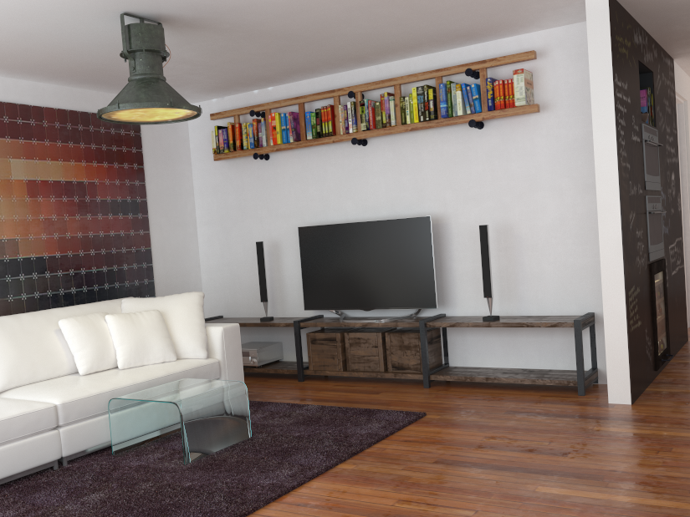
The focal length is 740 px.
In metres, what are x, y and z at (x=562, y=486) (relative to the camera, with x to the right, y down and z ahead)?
(0.96, 1.01, 3.23)

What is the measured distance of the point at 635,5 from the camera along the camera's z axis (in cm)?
474

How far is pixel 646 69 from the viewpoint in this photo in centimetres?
550

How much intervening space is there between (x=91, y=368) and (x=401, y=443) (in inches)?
80.4

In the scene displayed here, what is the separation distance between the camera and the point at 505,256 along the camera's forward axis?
546cm

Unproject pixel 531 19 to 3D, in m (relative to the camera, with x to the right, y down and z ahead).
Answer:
(1.24, -1.58, 4.91)

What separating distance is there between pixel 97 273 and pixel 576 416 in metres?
3.88

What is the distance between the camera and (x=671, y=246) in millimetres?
5989

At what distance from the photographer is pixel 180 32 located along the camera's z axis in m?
4.66

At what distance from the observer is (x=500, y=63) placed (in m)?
5.22

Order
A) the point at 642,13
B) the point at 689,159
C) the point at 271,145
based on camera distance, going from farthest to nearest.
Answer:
the point at 689,159 → the point at 271,145 → the point at 642,13

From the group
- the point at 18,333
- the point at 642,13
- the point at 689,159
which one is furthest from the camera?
the point at 689,159

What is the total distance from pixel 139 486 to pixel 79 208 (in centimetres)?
298

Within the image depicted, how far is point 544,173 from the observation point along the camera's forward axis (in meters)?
5.26

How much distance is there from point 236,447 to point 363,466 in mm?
846

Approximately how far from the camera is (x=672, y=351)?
5821mm

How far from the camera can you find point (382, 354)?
226 inches

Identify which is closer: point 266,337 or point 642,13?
point 642,13

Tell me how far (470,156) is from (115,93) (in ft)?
9.94

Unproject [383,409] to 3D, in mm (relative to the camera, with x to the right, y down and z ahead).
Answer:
(252, 989, 4823)

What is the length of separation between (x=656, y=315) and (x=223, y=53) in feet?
11.7

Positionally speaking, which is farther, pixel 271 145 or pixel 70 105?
pixel 271 145

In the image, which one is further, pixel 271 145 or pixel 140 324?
pixel 271 145
